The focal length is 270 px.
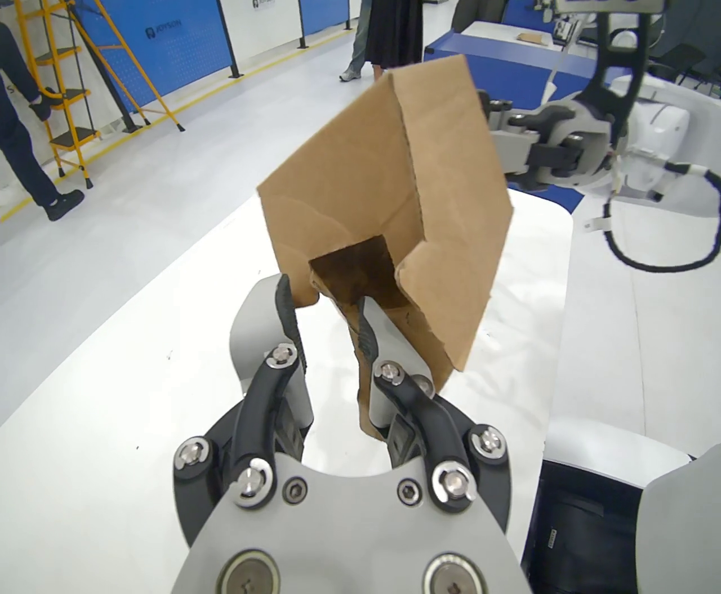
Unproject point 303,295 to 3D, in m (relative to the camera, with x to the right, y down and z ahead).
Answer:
(-0.022, -0.004, 0.129)

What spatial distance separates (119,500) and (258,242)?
0.392 meters

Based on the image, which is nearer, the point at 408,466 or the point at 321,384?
the point at 408,466

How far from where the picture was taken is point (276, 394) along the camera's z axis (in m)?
0.079

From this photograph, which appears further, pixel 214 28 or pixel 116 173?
pixel 214 28

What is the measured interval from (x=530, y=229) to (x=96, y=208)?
2299 millimetres

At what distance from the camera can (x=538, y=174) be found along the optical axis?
159 mm

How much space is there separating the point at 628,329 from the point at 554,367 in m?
1.230

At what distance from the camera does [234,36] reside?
266.2 cm

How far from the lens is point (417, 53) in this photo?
2089mm

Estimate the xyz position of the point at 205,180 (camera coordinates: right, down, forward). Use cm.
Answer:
(-96.4, -82.4, 175.5)

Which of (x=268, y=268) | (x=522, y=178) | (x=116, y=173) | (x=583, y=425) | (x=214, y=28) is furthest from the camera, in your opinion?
(x=214, y=28)

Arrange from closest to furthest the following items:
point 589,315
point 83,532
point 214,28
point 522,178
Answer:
1. point 522,178
2. point 83,532
3. point 589,315
4. point 214,28

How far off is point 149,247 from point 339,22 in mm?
4617

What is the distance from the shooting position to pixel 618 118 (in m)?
0.175

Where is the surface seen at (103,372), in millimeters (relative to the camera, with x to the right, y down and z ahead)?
(-328, 91, 342)

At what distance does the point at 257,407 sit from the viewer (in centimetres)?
7.5

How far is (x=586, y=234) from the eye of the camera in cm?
145.8

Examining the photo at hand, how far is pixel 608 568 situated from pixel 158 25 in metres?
3.964

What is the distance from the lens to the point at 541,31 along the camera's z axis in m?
1.723

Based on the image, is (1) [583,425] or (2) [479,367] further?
(1) [583,425]

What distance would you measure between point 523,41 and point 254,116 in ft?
6.734

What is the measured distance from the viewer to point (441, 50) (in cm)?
74.0
